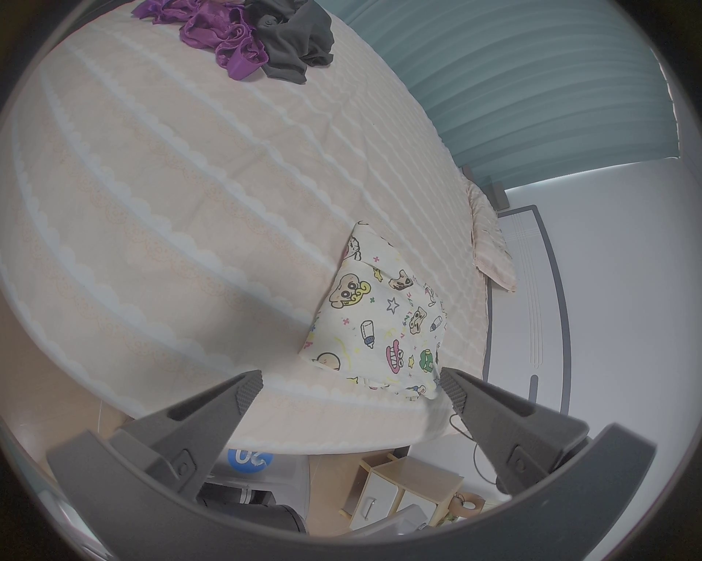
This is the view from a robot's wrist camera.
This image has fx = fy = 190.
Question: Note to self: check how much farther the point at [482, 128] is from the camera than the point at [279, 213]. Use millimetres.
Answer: 736 mm

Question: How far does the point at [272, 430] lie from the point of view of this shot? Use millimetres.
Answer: 160 mm

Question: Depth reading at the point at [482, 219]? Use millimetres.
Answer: 889 mm

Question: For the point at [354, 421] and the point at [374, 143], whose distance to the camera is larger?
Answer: The point at [374, 143]

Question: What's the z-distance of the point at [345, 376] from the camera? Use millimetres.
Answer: 226 mm

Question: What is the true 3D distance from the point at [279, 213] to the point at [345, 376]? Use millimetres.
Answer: 215 mm

